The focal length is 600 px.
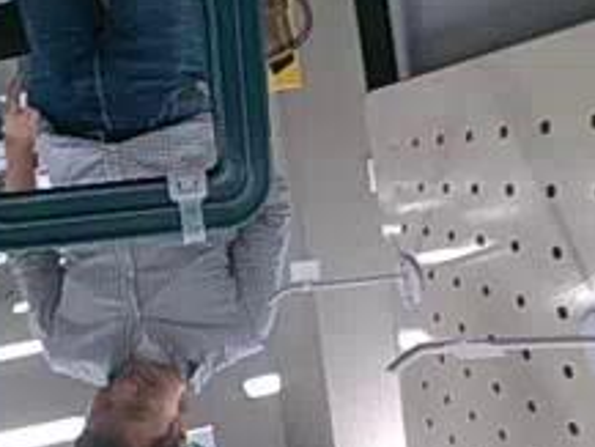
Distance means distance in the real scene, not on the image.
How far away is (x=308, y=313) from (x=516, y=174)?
2165mm

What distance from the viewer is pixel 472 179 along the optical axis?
1.106 feet

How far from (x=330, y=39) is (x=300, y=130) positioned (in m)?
0.55

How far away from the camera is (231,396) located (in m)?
3.43

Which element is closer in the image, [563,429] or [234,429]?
[563,429]

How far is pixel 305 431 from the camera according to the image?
2.78 metres

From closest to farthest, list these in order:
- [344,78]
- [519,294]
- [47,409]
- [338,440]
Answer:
[519,294] < [344,78] < [338,440] < [47,409]

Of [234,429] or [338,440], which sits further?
[234,429]

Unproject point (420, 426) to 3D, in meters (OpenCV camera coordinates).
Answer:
(0.092, 0.153, 0.456)

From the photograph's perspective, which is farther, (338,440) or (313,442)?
(313,442)

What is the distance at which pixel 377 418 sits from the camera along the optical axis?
243.0 cm

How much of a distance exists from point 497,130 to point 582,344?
0.369 ft

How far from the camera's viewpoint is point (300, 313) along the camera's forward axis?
254.9 cm

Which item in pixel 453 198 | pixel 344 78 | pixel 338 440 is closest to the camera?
pixel 453 198

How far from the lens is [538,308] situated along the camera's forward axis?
11.96 inches

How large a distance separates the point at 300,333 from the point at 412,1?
2.27 m

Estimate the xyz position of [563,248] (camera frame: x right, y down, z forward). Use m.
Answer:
(0.119, 0.011, 0.281)

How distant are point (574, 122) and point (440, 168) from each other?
0.11m

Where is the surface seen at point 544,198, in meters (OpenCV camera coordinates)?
(0.114, -0.011, 0.288)

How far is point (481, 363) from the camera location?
1.188ft

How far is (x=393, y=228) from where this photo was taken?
0.44m

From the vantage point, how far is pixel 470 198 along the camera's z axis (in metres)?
0.34

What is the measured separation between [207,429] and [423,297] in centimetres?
311.5
